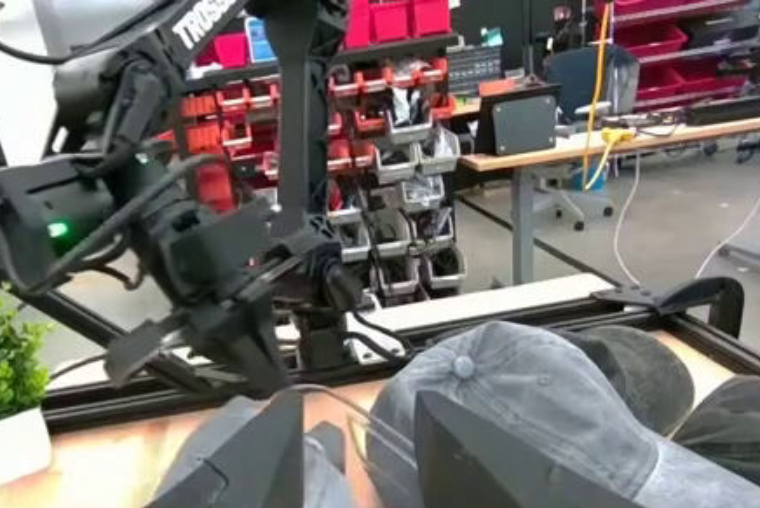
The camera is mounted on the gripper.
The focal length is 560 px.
### If the end effector travels 50cm straight along where it's pointed, does it stop short of the hat located at (509, 369)?
no

### In this image, is the cloth located at (757, 428) less than 20cm from the tips of the fingers?
no

### I need to line up with the hat located at (509, 369). How far sideways?
12.8cm to the right

